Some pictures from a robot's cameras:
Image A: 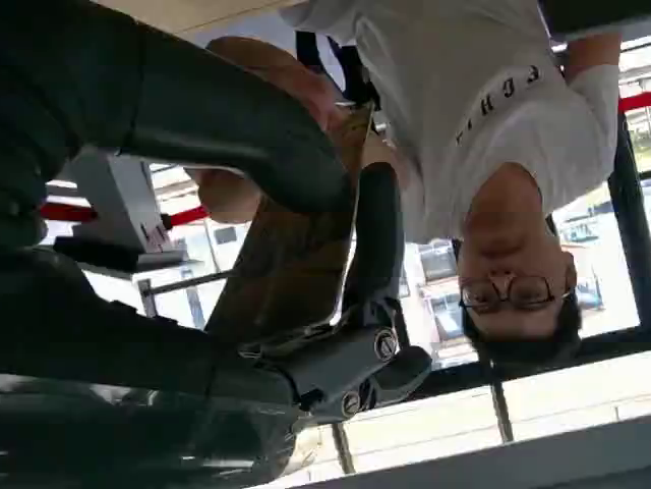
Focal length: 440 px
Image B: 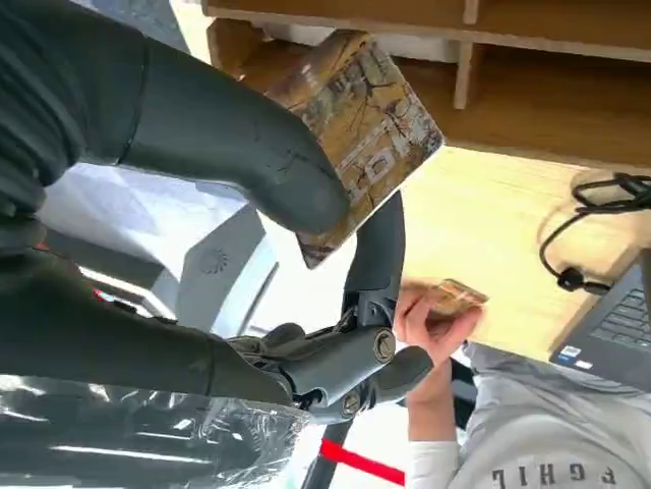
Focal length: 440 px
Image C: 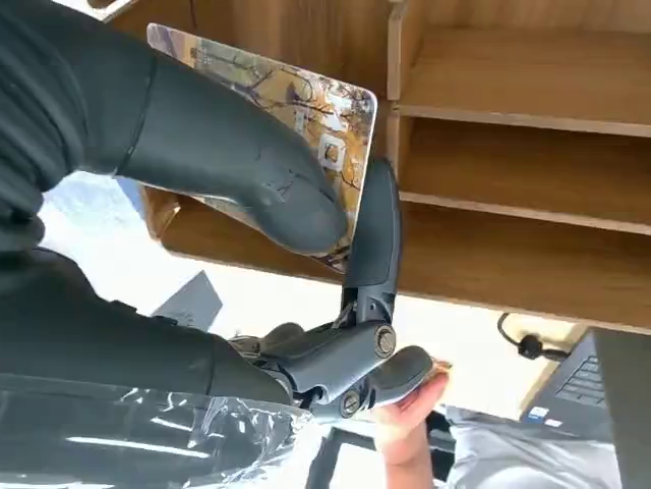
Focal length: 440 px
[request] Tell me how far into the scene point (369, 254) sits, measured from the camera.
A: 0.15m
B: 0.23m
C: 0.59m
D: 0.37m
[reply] A
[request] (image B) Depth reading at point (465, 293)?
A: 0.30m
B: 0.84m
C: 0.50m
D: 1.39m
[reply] C
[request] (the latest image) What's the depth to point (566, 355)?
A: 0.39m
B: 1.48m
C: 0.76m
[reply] A
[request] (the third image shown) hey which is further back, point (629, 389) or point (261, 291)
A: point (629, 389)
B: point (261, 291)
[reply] B
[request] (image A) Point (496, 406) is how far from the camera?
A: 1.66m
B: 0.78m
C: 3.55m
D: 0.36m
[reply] C
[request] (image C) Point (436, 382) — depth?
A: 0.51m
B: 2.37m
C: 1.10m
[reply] A
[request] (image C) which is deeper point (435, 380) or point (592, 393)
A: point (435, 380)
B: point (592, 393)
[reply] A
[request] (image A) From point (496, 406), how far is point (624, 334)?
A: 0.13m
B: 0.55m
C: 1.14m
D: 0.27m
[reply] C
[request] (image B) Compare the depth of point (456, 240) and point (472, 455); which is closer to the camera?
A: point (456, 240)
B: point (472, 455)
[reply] A
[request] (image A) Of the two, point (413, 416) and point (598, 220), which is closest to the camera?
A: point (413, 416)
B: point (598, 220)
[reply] B
